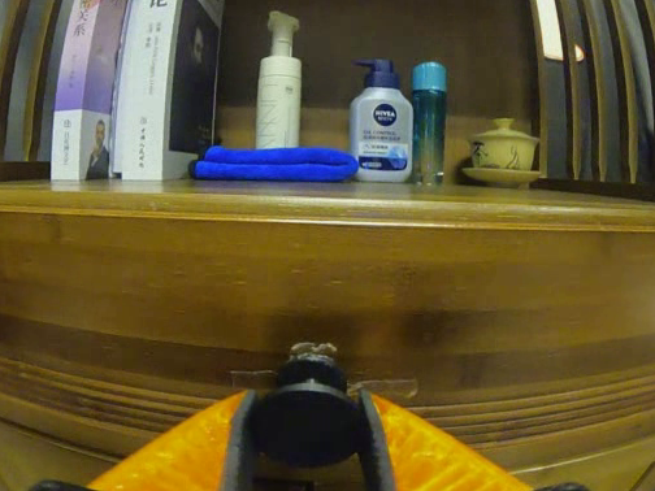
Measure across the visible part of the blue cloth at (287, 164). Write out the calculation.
Physical size ≈ 13.7 cm
Opposite edges: (194, 164), (356, 164)
Apparent size = 356 - 194 = 162 px
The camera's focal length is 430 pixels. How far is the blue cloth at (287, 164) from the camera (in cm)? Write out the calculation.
Distance = focal length × physical size / apparent size = 430 × 13.7 / 162 = 36.4 cm
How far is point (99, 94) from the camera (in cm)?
31.4
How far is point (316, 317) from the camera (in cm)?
15.8
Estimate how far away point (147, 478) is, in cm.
8.1
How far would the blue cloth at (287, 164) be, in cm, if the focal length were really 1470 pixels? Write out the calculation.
Distance = focal length × physical size / apparent size = 1470 × 13.7 / 162 = 124.3 cm
